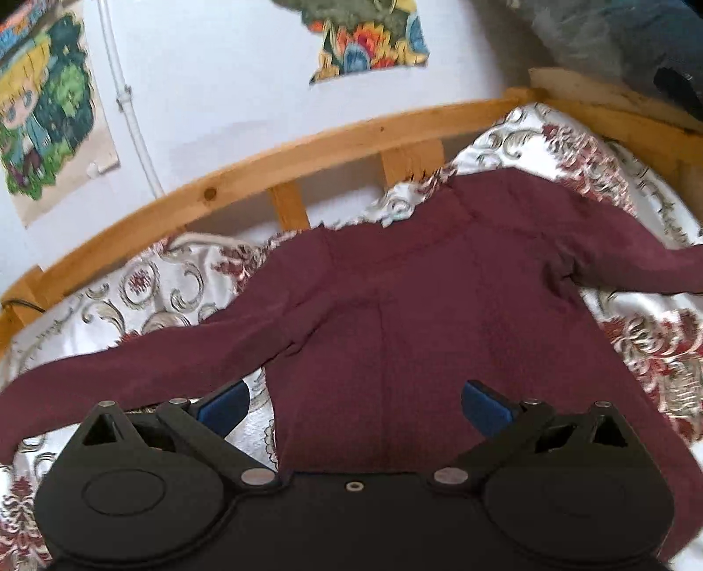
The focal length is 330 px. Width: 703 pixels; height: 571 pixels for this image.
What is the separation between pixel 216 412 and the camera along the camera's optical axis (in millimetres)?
107

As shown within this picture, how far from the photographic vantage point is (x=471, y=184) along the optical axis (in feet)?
1.413

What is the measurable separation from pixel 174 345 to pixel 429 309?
0.288 m

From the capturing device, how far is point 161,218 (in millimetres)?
432

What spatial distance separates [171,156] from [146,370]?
0.355 m

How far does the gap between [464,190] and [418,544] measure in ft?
1.518

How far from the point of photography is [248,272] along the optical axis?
17.87 inches

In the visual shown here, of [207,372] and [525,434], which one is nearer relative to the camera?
[525,434]

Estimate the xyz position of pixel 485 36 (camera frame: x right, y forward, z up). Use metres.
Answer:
(0.272, 0.479, 0.559)

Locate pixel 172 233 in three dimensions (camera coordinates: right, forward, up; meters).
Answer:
(-0.285, 0.448, 0.108)

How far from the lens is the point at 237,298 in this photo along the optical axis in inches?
16.62

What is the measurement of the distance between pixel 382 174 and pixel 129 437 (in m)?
0.540

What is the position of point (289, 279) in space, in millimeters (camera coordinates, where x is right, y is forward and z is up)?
(-85, 419, 30)

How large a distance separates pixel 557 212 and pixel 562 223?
0.018 metres

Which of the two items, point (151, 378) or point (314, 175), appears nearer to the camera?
point (151, 378)

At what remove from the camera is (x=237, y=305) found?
0.408 meters

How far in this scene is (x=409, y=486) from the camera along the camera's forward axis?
57mm

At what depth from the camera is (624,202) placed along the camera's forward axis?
321mm

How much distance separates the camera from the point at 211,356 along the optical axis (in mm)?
333

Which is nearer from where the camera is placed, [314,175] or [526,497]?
[526,497]

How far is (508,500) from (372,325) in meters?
0.296

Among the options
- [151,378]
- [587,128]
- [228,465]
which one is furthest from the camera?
[587,128]

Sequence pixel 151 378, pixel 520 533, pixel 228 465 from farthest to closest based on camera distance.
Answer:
pixel 151 378 → pixel 228 465 → pixel 520 533
